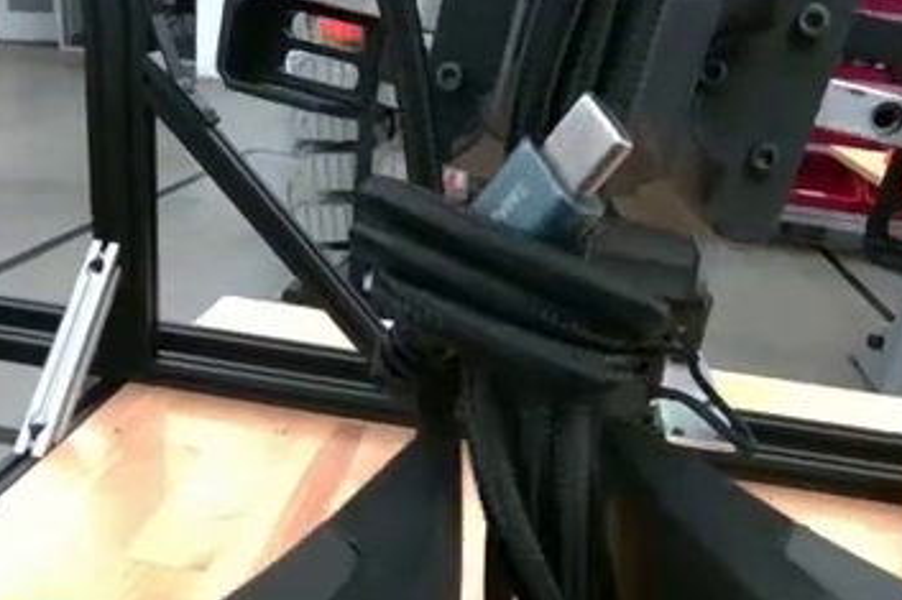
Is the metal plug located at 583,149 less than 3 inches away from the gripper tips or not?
yes

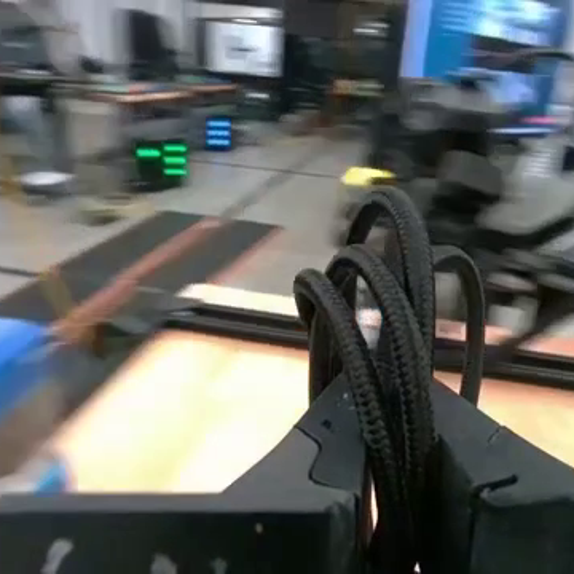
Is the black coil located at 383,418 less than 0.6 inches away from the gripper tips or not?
no

